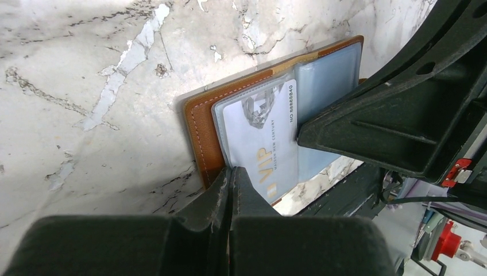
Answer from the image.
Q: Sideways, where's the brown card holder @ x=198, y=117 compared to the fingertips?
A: 1.7 cm to the left
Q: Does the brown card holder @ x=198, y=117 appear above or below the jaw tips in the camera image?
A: above
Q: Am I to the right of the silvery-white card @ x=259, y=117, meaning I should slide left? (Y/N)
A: N
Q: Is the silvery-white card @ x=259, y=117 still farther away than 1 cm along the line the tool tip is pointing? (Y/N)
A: Y
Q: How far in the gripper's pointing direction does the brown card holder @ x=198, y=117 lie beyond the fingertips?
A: about 0.8 cm
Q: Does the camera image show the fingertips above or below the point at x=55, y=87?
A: below
